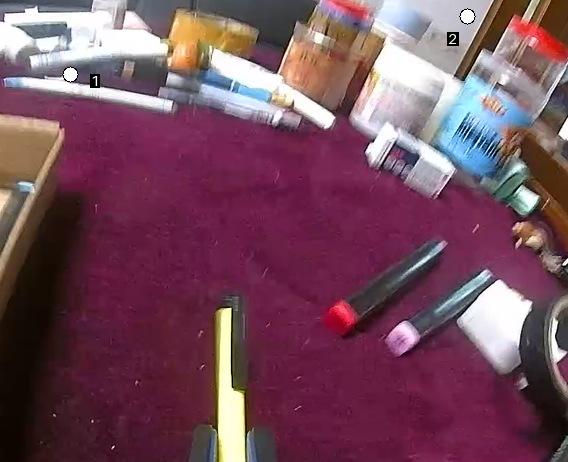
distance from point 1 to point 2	190.9 cm.
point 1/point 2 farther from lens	Point 2.
